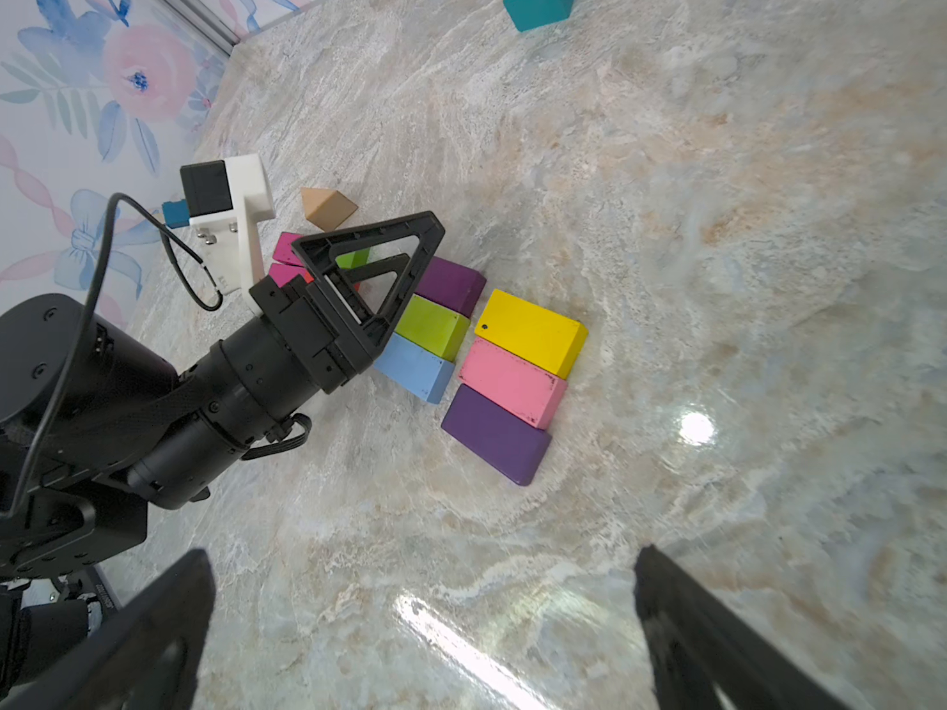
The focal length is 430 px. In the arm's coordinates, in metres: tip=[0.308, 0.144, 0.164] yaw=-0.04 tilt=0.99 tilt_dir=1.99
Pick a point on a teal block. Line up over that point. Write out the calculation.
Teal block: at (540, 0)
Going straight down, the gripper lands at: (605, 541)
Gap right in the picture ≈ 0.007 m (as if seen from straight overhead; perspective puts the point's pixel left of the landing spot)
Gap up in the picture ≈ 0.333 m
Picture right, in the arm's axes = (cos(yaw), sin(yaw)) = (cos(-0.04), sin(-0.04)) = (0.999, -0.040)
Picture up, in the arm's axes = (-sin(yaw), cos(yaw)) = (0.040, 0.999)
Move = gap right × picture right + gap up × picture up = 0.007 × (0.999, -0.040) + 0.333 × (0.040, 0.999) = (0.020, 0.332) m
Goal = tip + move = (0.308, 0.144) + (0.020, 0.332) = (0.328, 0.476) m
Length of the move = √(0.020² + 0.332²) = 0.333 m
Lined up before the move (within 0.02 m)? 0.333 ≥ 0.02, so no
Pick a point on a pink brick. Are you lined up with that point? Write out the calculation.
Pink brick: at (497, 372)
Going straight down, the gripper lands at: (605, 541)
Gap right in the picture ≈ -0.047 m
Gap up in the picture ≈ 0.084 m
Picture right, in the arm's axes = (cos(yaw), sin(yaw)) = (cos(-0.04), sin(-0.04)) = (0.999, -0.040)
Picture up, in the arm's axes = (-sin(yaw), cos(yaw)) = (0.040, 0.999)
Move = gap right × picture right + gap up × picture up = -0.047 × (0.999, -0.040) + 0.084 × (0.040, 0.999) = (-0.044, 0.086) m
Goal = tip + move = (0.308, 0.144) + (-0.044, 0.086) = (0.264, 0.230) m
Length of the move = √((-0.044)² + 0.086²) = 0.097 m
Lined up (within 0.02 m)? 0.097 ≥ 0.02, so no
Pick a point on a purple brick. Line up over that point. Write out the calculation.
Purple brick: at (488, 429)
Going straight down, the gripper lands at: (605, 541)
Gap right in the picture ≈ -0.055 m
Gap up in the picture ≈ 0.054 m
Picture right, in the arm's axes = (cos(yaw), sin(yaw)) = (cos(-0.04), sin(-0.04)) = (0.999, -0.040)
Picture up, in the arm's axes = (-sin(yaw), cos(yaw)) = (0.040, 0.999)
Move = gap right × picture right + gap up × picture up = -0.055 × (0.999, -0.040) + 0.054 × (0.040, 0.999) = (-0.053, 0.056) m
Goal = tip + move = (0.308, 0.144) + (-0.053, 0.056) = (0.255, 0.200) m
Length of the move = √((-0.053)² + 0.056²) = 0.077 m
Lined up before the move (within 0.02 m)? 0.077 ≥ 0.02, so no
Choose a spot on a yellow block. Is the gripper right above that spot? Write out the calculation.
Yellow block: at (518, 324)
Going straight down, the gripper lands at: (605, 541)
Gap right in the picture ≈ -0.031 m
Gap up in the picture ≈ 0.109 m
Picture right, in the arm's axes = (cos(yaw), sin(yaw)) = (cos(-0.04), sin(-0.04)) = (0.999, -0.040)
Picture up, in the arm's axes = (-sin(yaw), cos(yaw)) = (0.040, 0.999)
Move = gap right × picture right + gap up × picture up = -0.031 × (0.999, -0.040) + 0.109 × (0.040, 0.999) = (-0.027, 0.110) m
Goal = tip + move = (0.308, 0.144) + (-0.027, 0.110) = (0.281, 0.254) m
Length of the move = √((-0.027)² + 0.110²) = 0.113 m
Lined up (within 0.02 m)? 0.113 ≥ 0.02, so no
